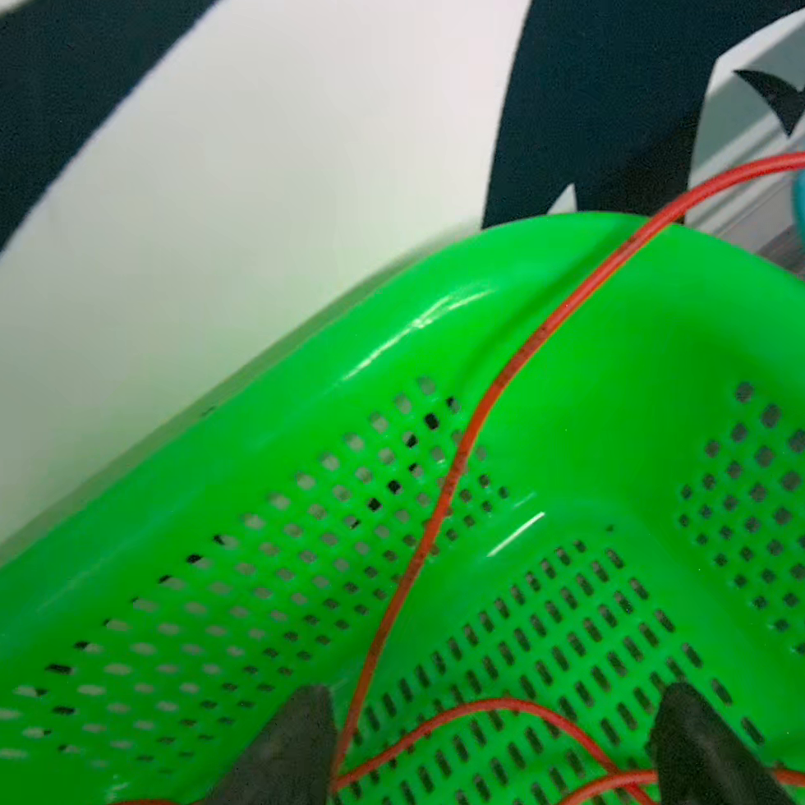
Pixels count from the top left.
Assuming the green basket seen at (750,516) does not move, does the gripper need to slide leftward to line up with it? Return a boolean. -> False
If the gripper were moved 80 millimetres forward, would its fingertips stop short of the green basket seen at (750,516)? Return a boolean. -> False
